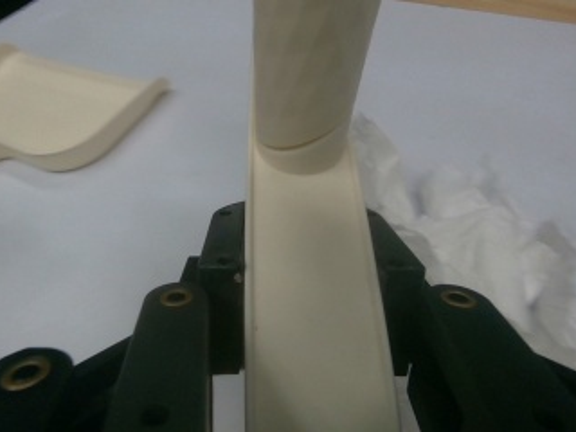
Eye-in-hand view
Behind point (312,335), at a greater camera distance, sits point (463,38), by 23.1 centimetres.
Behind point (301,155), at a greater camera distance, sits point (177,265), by 9.9 centimetres.
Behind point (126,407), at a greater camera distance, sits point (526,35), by 25.2 centimetres.
